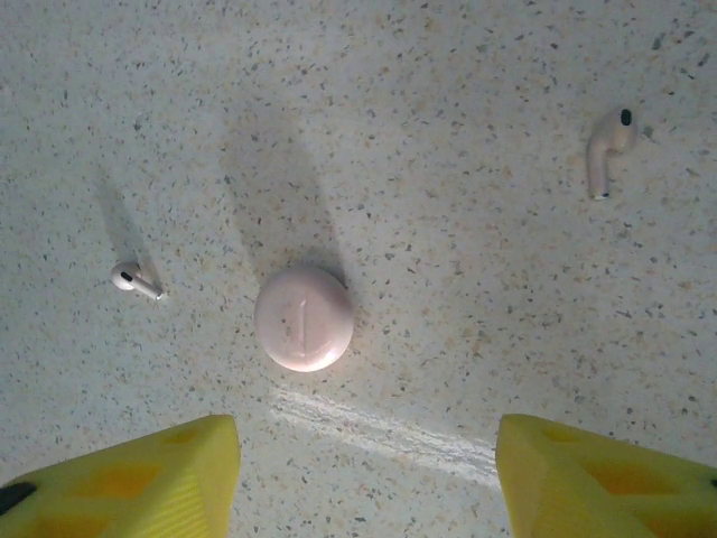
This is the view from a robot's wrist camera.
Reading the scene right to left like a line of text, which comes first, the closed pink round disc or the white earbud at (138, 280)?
the closed pink round disc
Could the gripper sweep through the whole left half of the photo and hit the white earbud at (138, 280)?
yes
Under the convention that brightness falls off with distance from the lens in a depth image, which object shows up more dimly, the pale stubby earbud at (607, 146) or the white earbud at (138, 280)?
the white earbud
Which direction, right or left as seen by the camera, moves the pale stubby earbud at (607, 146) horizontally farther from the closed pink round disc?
right
